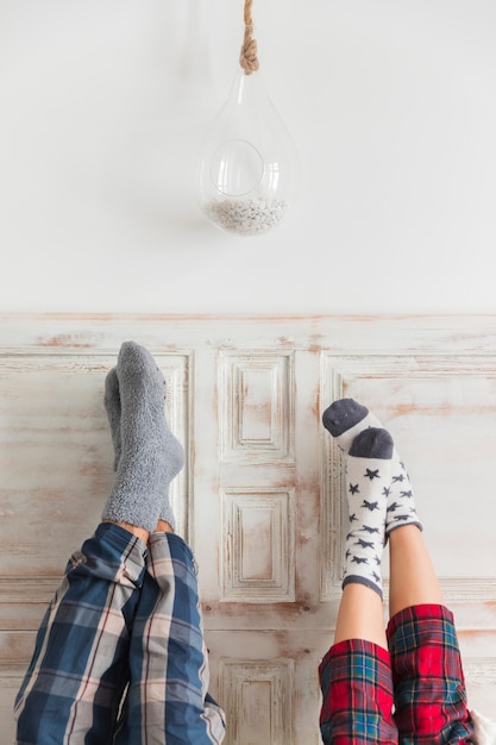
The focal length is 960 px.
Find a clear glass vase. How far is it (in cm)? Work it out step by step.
Pixel: (248, 162)
Endpoints: (245, 235), (251, 74)
Span in pixels = √((251 - 245)² + (235 - 74)²) = 161 px
Physical span ≈ 23.0 cm
Depth = focal length × physical span / span in pixels = 960 × 23.0 / 161 = 137.1 cm
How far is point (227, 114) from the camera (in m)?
1.39
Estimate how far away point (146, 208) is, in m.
1.46
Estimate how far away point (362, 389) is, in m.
1.47
